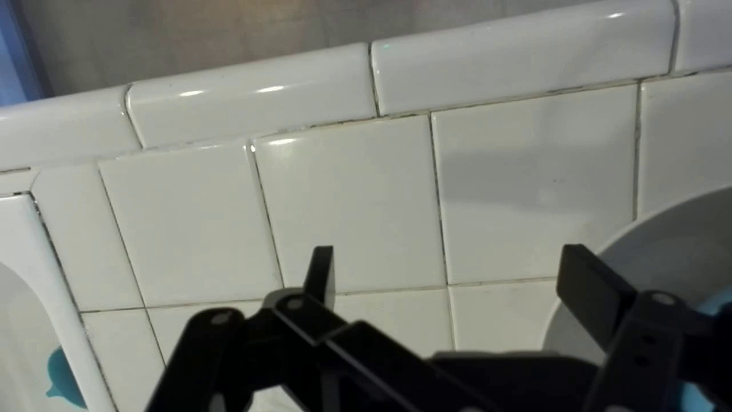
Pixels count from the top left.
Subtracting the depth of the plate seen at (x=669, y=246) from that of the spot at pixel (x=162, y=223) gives 2.3 inches.
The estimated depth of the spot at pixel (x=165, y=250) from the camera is 11.6 inches.
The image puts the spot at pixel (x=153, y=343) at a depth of 12.7 inches.
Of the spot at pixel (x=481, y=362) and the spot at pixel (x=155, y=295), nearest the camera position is the spot at pixel (x=481, y=362).
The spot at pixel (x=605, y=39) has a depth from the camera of 8.6 inches.
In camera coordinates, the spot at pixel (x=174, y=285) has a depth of 12.0 inches.
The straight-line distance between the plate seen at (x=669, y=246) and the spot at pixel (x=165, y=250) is 12.4 inches.
